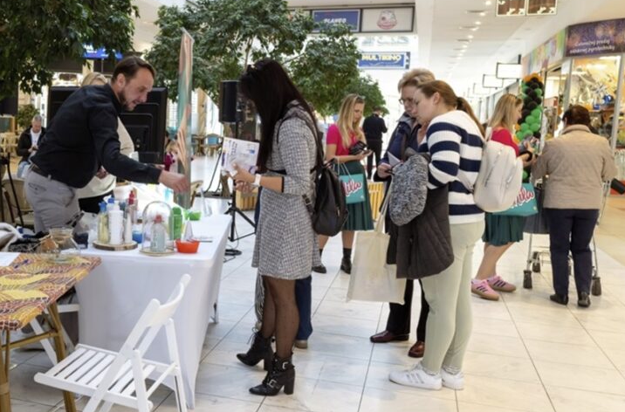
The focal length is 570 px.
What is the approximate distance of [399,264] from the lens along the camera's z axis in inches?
105

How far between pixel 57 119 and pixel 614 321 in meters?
3.81

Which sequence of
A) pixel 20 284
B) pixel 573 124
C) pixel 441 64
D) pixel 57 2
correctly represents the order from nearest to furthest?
1. pixel 20 284
2. pixel 57 2
3. pixel 573 124
4. pixel 441 64

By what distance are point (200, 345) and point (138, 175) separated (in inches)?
32.8

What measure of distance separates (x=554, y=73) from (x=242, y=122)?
801 cm

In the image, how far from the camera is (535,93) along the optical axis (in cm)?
583

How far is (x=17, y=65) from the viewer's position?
4.85 m

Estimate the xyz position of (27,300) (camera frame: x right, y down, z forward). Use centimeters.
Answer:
(-85, 28, 169)

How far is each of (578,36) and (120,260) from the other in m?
10.3

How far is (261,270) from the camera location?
8.24ft

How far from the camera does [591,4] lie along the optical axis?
943 cm

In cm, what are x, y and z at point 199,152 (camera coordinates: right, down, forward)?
(-378, -179, 1906)

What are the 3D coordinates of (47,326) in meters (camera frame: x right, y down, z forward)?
(-1.21, 0.55, 2.60)

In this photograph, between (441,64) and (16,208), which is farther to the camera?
(441,64)

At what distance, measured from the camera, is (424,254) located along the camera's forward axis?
8.28ft

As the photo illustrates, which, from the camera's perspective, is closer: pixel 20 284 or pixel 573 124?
pixel 20 284

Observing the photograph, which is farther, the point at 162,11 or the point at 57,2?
the point at 162,11

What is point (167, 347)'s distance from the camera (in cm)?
242

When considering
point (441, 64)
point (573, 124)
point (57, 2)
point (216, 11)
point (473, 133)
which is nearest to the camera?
point (473, 133)

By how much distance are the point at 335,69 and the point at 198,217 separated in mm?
5568

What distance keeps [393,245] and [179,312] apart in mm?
1149

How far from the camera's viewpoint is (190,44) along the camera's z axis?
363 cm

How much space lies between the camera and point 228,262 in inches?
203
